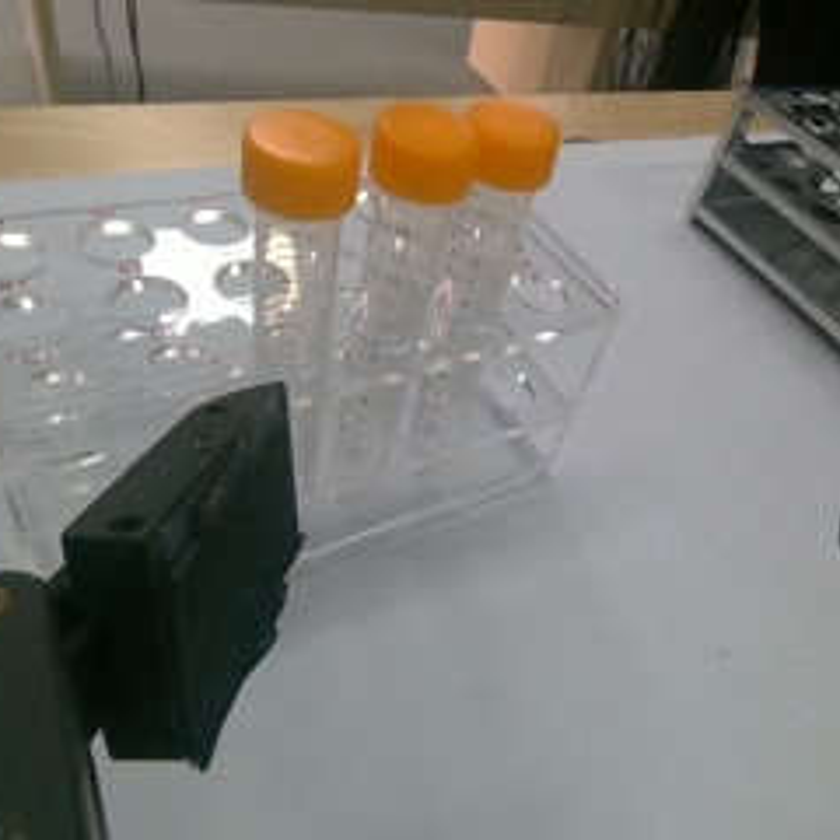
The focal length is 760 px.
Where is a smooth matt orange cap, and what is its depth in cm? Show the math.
Pixel: (516, 131)
Endpoints: (512, 103), (512, 190)
Size in pixels = 190 − 103 = 87 px
True size ≈ 1.9 cm
Distance from the camera = focal length × true size ÷ size in pixels = 760 × 1.9 ÷ 87 = 16.6 cm
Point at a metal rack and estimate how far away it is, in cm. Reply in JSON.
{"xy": [796, 201], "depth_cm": 35.3}
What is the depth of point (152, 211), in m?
0.19
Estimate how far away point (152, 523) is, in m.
0.06
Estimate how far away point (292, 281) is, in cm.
14.8
